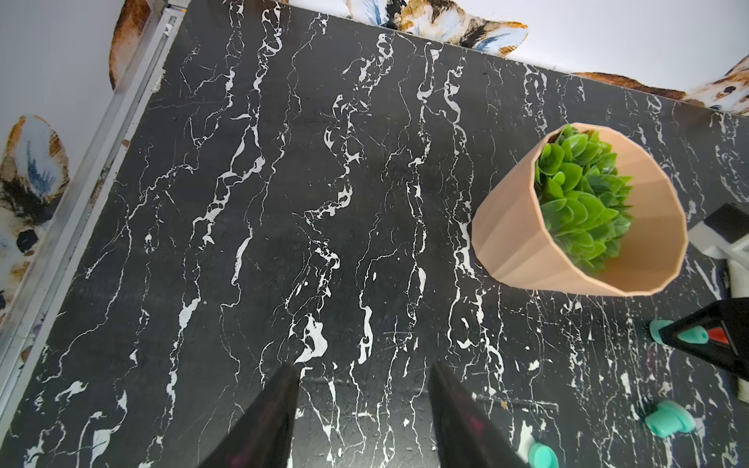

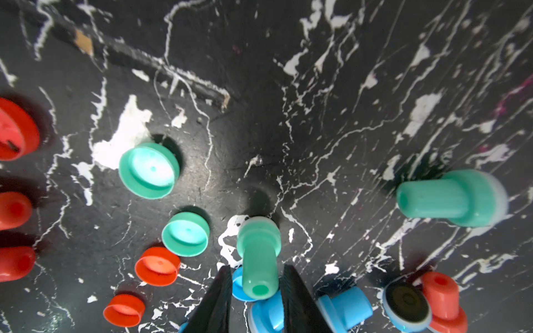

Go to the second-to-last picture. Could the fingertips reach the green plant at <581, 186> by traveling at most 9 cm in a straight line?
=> No
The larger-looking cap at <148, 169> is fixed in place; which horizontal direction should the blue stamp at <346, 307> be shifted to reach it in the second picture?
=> Left
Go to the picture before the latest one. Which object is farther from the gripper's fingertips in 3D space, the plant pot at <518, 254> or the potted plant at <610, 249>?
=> The potted plant
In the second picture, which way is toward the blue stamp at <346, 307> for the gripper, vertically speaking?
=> Down
